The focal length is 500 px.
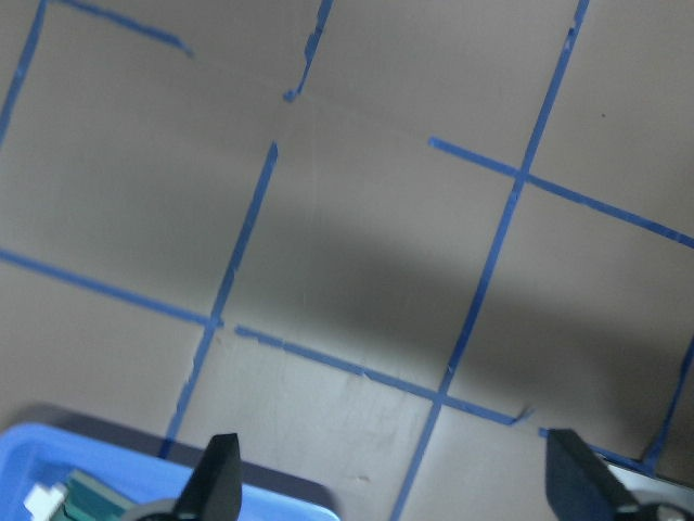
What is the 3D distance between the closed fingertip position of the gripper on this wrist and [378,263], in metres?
0.34

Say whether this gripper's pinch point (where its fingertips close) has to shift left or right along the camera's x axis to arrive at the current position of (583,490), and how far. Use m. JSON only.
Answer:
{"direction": "right", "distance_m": 0.044}

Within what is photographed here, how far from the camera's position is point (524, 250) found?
51.1 centimetres

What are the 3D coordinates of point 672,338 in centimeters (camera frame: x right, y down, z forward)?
(34.2, 8.0, 53.1)

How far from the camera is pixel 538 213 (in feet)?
1.68

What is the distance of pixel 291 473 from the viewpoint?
0.50 metres

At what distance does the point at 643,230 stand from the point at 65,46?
0.59 meters

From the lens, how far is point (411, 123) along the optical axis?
1.621 ft

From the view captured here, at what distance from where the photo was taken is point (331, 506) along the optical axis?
505mm

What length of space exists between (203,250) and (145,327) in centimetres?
9.1

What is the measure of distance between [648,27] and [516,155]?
0.631 ft

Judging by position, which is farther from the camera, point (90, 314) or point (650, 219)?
point (650, 219)

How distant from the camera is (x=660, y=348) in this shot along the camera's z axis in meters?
0.53

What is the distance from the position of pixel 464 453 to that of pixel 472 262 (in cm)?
19.6

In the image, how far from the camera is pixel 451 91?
49.7cm

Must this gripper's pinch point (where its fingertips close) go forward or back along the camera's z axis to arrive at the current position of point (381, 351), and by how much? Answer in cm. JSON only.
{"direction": "forward", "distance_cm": 34.1}

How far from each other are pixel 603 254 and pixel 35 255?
0.56m

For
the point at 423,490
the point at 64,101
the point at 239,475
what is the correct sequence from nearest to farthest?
the point at 239,475
the point at 64,101
the point at 423,490

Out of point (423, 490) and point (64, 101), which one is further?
point (423, 490)

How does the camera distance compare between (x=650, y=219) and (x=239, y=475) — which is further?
(x=650, y=219)

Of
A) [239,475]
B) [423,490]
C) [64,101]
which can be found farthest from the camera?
[423,490]

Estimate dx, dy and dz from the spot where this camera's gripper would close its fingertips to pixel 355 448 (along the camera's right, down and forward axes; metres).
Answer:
(-0.007, 0.129, 0.344)

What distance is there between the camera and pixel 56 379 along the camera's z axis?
473mm

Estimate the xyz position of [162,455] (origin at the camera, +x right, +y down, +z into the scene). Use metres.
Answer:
(-0.181, 0.186, 0.485)

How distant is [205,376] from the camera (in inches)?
19.15

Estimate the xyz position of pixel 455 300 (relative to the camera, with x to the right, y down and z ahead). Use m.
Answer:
(0.107, 0.038, 0.507)

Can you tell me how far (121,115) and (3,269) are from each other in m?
0.18
